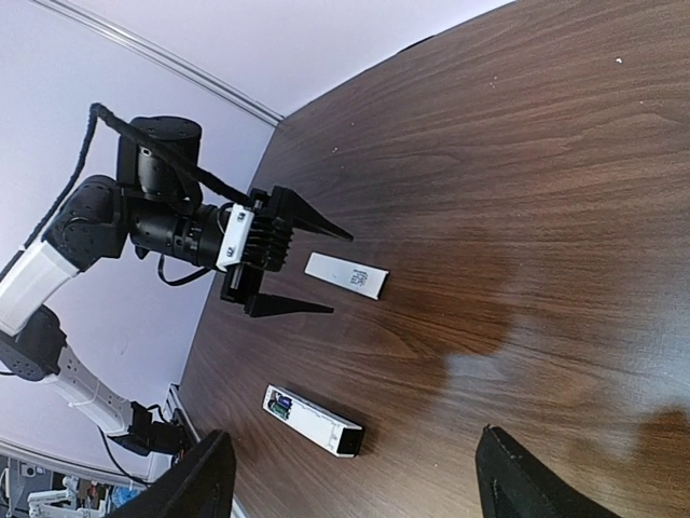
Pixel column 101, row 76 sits 0.654 m from the camera.
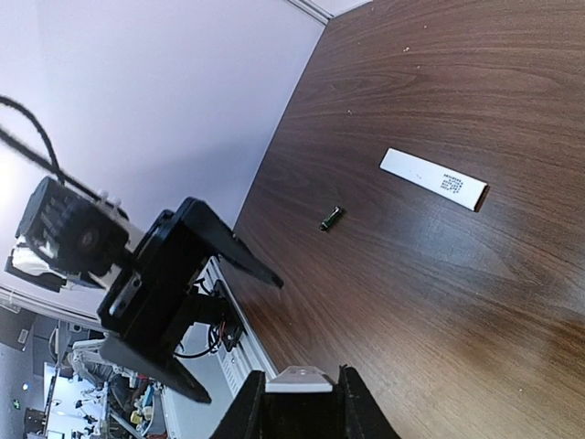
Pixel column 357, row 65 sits 0.513 m from the camera.
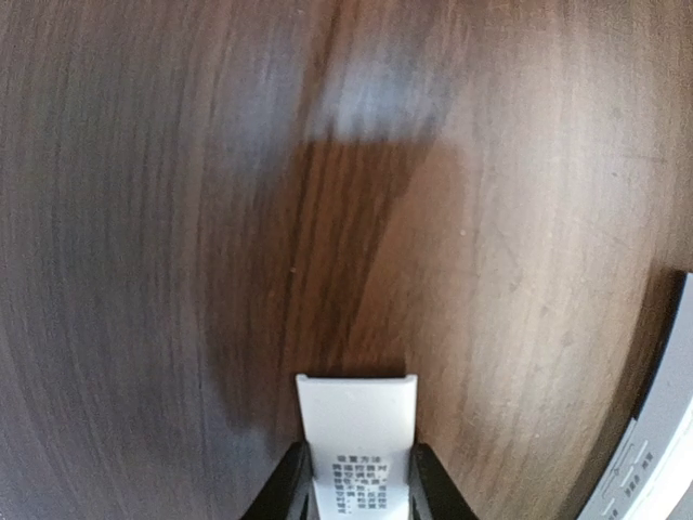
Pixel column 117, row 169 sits 0.075 m from the camera.
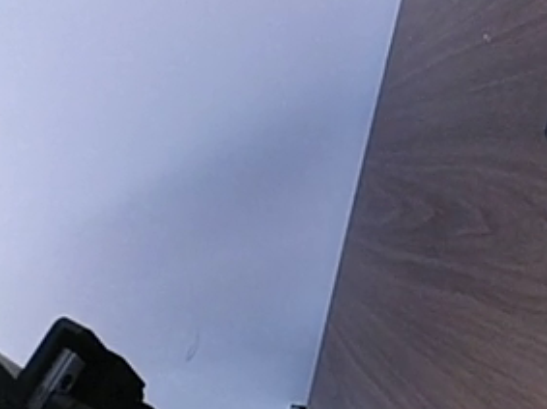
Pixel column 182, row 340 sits 0.777 m from the camera.
